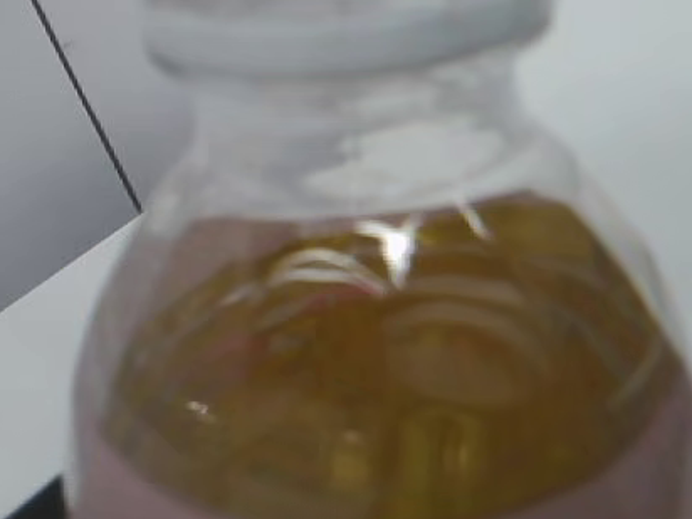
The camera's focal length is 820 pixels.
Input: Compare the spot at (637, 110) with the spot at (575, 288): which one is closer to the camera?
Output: The spot at (575, 288).
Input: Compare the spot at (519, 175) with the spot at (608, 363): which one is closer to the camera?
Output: The spot at (608, 363).
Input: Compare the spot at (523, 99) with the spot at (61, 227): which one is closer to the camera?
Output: The spot at (523, 99).
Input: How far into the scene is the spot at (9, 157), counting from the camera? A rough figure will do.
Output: Maybe 53 cm.
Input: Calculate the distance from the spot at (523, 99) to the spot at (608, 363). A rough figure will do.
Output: My estimate is 22 cm.
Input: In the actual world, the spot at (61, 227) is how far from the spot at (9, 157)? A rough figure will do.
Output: ~6 cm
